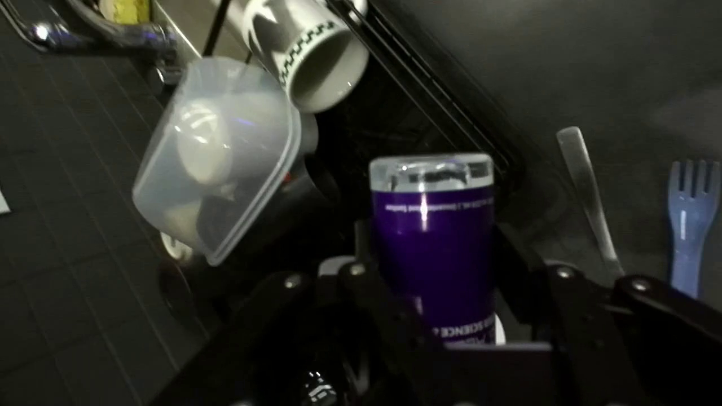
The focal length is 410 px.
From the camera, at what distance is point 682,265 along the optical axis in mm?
294

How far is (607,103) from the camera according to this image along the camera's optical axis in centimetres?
30.8

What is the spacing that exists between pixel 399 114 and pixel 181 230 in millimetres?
243

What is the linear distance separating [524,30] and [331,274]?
0.290 metres

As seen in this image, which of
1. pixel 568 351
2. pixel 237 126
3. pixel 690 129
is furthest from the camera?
pixel 237 126

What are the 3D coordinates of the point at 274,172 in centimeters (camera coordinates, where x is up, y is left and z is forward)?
(2.7, 7.6, 36.1)

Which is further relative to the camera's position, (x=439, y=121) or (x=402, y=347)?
(x=439, y=121)

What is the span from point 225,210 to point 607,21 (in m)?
0.345

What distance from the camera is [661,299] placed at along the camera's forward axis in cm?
11.1

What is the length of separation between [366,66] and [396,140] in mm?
76

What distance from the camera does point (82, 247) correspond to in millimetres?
589

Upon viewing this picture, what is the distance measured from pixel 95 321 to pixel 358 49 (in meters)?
0.481

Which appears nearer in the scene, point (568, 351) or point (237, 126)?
point (568, 351)

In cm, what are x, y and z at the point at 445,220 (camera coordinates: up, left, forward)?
(-0.6, -2.9, 14.0)

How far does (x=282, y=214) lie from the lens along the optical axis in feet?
1.325

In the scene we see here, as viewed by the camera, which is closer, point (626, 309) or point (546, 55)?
point (626, 309)

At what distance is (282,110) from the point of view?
382 mm

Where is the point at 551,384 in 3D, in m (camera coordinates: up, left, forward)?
(-0.037, -0.039, 0.084)

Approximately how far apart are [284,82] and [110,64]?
685 millimetres

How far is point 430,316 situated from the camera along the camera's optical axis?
145 mm

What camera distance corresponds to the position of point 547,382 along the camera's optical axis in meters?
0.085

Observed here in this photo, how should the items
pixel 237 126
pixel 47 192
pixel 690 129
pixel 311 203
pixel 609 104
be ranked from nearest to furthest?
pixel 690 129 < pixel 609 104 < pixel 237 126 < pixel 311 203 < pixel 47 192

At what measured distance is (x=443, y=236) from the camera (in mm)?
141
